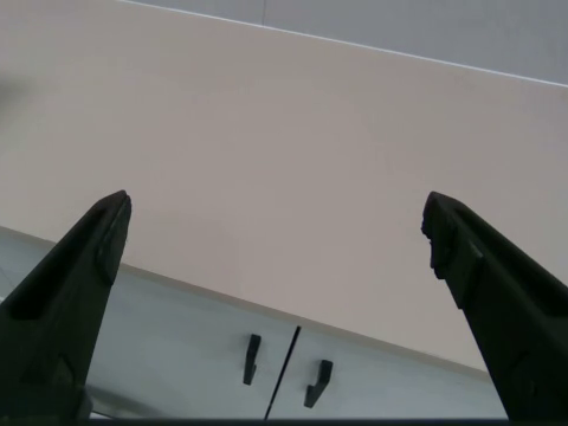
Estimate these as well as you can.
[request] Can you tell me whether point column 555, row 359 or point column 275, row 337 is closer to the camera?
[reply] Point column 555, row 359
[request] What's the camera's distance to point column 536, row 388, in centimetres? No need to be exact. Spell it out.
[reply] Eight centimetres
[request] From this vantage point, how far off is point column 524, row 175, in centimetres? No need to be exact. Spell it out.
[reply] Fifty-two centimetres
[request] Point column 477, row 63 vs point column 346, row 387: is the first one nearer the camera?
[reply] No
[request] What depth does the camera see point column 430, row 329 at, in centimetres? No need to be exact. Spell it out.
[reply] Thirty-five centimetres
